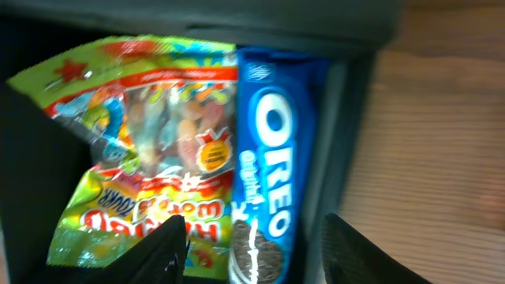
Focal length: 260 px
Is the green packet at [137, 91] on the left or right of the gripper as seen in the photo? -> left
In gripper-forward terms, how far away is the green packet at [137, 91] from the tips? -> 9.5 cm
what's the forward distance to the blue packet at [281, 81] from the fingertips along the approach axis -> 7.5 cm
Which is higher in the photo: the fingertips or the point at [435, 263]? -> the fingertips
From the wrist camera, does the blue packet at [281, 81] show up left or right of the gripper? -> right
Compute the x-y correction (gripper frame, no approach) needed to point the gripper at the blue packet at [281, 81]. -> right 1.7 cm, up 4.1 cm
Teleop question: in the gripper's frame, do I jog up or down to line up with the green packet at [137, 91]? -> up
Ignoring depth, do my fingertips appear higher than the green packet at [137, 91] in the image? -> no
